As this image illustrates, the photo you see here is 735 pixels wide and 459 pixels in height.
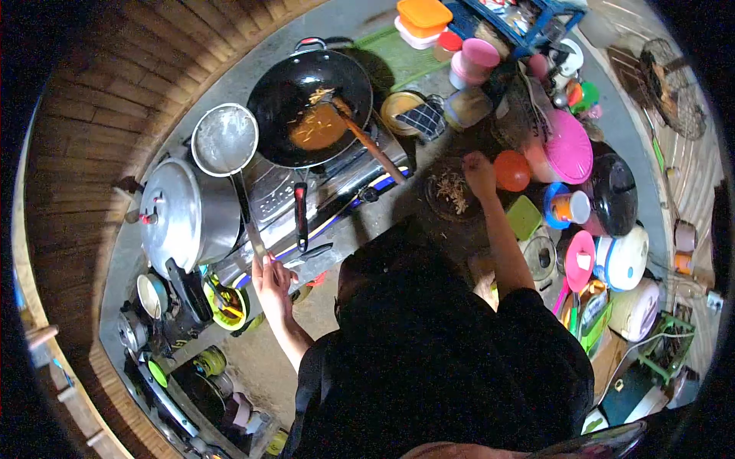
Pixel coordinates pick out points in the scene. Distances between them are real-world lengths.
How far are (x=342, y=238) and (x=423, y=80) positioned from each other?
587 mm

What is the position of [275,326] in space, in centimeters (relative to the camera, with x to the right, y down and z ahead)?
(-15.4, 14.3, 34.0)

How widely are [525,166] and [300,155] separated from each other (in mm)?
644

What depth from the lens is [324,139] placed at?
21.66 inches

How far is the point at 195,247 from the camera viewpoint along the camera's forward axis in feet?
1.34

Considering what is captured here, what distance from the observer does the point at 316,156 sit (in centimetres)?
56.2

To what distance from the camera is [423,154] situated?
0.67 meters

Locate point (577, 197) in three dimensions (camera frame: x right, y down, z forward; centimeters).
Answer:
(54.6, -10.8, 43.4)

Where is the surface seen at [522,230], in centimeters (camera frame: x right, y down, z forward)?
(46.1, -2.3, 60.8)

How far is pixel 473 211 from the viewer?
2.141 feet

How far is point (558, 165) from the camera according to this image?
44.8 centimetres

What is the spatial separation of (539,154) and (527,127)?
9.3cm

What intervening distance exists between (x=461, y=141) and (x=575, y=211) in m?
0.39

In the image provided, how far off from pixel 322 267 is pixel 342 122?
1.439ft

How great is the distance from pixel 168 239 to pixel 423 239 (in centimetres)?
69.1

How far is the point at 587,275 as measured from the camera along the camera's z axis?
54.9 cm

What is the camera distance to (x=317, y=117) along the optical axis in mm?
541

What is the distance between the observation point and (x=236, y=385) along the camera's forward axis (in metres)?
1.49
